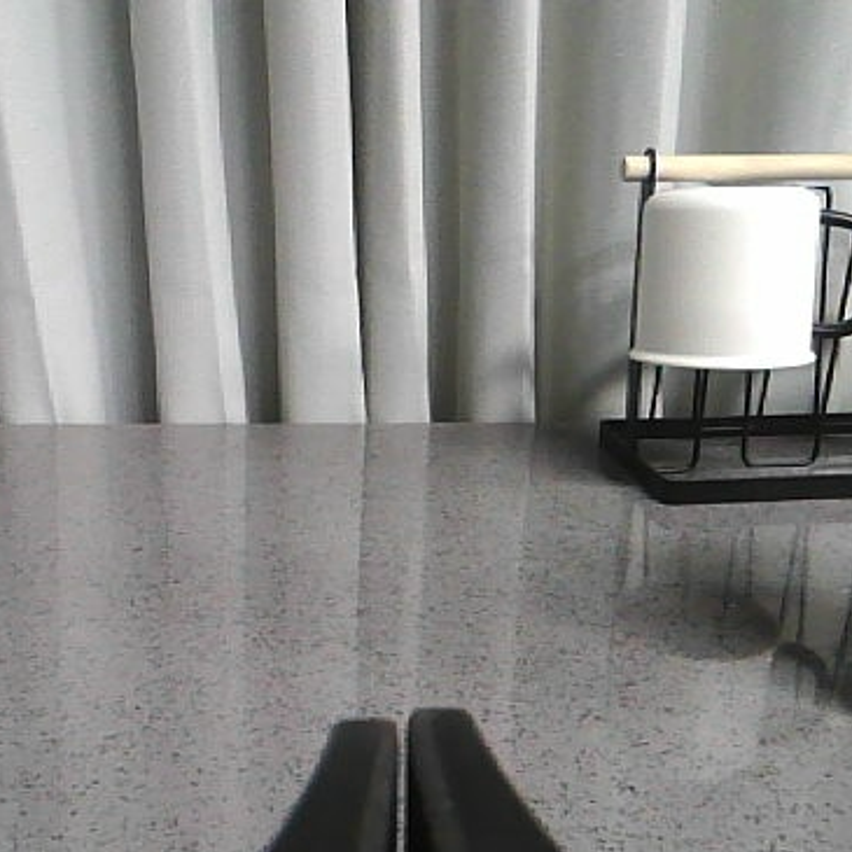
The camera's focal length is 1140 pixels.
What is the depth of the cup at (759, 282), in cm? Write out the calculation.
Physical size ≈ 8.9 cm
Endpoints: (759, 185), (759, 367)
Size in the image = 367 - 185 = 182 px
Distance = focal length * physical size / size in the image = 1140 * 8.9 / 182 = 55.7 cm
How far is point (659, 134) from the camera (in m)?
0.748
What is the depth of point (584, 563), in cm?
54.2
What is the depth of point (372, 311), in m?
0.775
